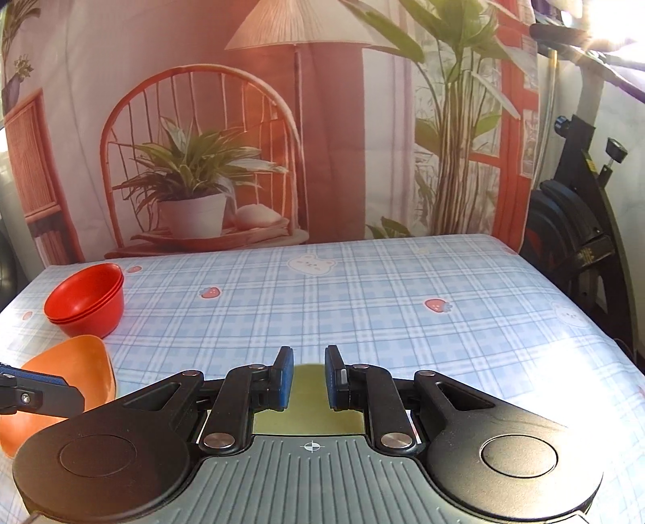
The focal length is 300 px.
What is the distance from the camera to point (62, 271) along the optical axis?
470mm

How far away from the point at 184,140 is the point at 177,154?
0.029 m

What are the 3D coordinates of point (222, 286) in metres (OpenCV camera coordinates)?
(-0.111, 0.007, 0.379)

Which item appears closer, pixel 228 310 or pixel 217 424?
pixel 217 424

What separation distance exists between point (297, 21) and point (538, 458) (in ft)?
1.839

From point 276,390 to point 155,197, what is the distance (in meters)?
0.553

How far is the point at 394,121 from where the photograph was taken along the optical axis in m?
0.462

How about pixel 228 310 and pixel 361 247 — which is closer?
pixel 228 310

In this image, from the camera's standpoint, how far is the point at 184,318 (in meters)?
0.327

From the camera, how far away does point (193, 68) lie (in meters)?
0.392

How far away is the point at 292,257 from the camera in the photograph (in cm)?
43.5

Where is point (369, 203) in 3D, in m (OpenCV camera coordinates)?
(0.115, -0.146, 0.553)

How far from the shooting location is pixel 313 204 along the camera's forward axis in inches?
21.99

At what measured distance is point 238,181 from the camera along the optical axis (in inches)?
20.43

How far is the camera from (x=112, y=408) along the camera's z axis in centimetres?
6.0

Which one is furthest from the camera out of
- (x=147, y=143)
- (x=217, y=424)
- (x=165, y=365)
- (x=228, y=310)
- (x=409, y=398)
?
(x=147, y=143)

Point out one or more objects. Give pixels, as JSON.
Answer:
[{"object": "green plate", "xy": [308, 397]}]

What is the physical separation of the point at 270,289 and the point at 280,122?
29.5 centimetres
